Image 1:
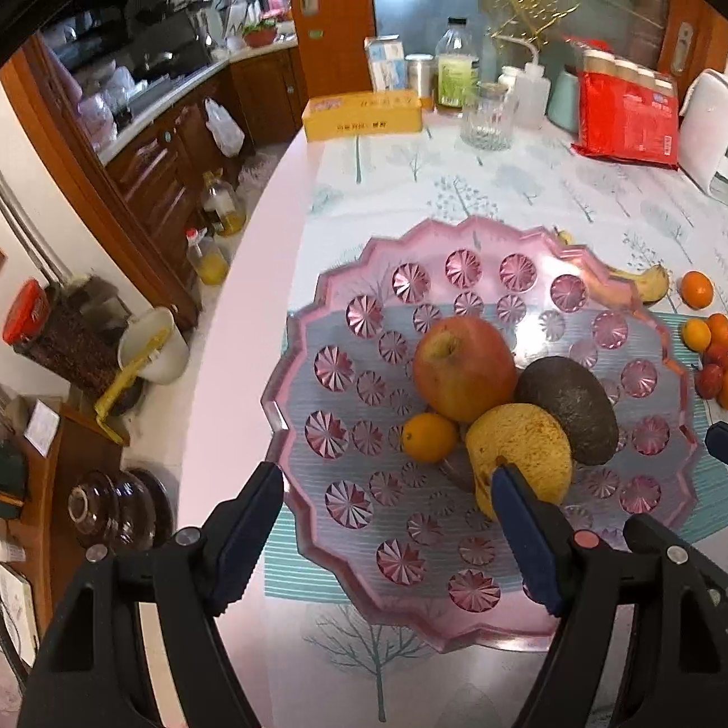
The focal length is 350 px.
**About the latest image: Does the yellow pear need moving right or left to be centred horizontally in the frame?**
left

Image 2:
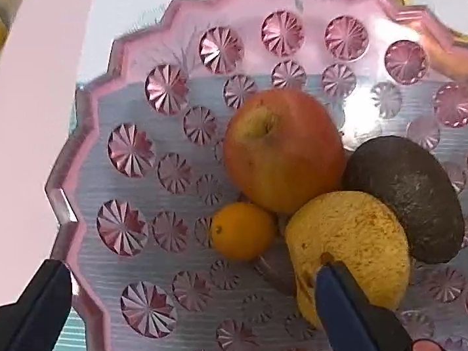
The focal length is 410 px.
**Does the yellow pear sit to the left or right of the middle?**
right

